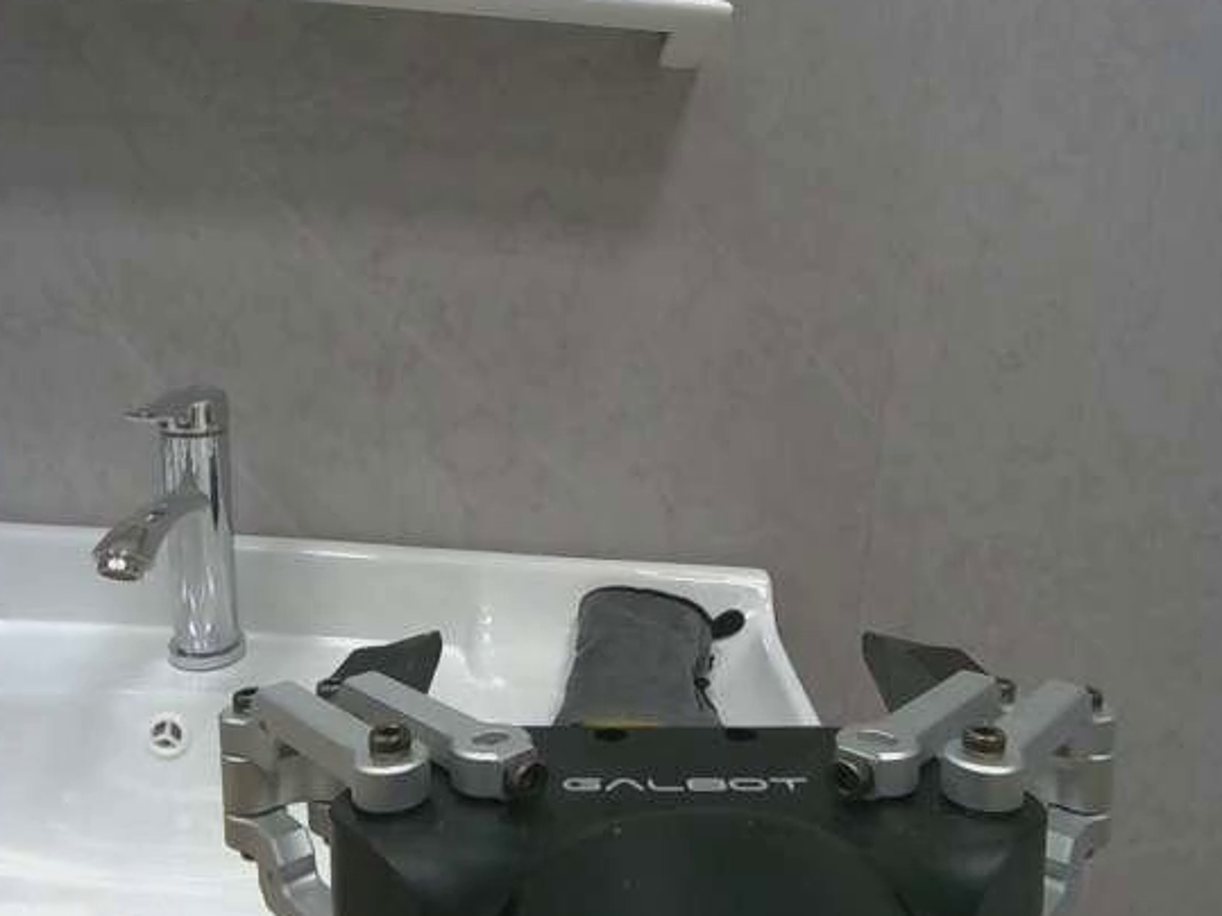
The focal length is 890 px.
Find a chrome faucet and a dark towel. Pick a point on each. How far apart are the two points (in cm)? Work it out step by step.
Chrome faucet: pixel (180, 531), depth ~ 58.2 cm
Dark towel: pixel (640, 656), depth ~ 56.4 cm
Offset across the image ~ 31.3 cm
Depth offset = 58.2 - 56.4 = 1.8 cm
Total distance = sqrt(offset across the image**2 + depth offset**2) = sqrt(31.3**2 + 1.8**2) = 31.4 cm
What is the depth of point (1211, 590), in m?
0.72
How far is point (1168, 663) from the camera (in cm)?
73.1
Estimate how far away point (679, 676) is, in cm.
54.9
